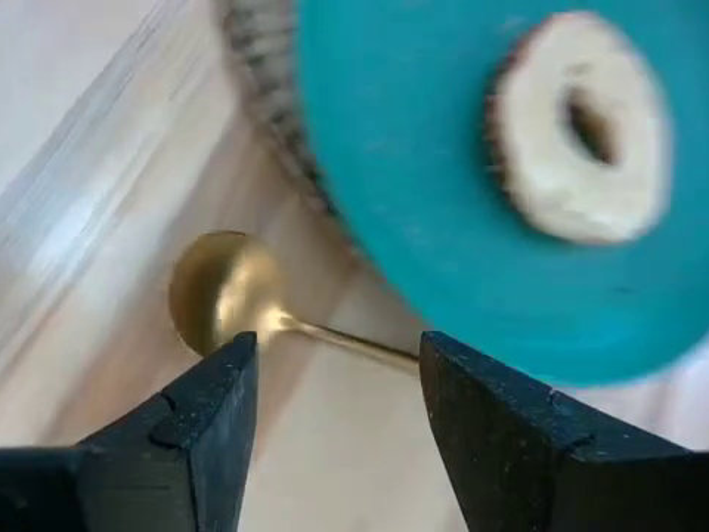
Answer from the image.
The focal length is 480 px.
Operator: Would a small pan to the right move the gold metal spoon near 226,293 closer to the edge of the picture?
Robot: Yes
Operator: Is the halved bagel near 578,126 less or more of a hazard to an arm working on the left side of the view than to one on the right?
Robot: Less
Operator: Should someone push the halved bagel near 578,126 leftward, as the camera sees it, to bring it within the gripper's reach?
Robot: Yes
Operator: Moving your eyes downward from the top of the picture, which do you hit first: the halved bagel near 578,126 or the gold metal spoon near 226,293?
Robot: The halved bagel
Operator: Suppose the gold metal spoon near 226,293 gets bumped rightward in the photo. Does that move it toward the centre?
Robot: Yes
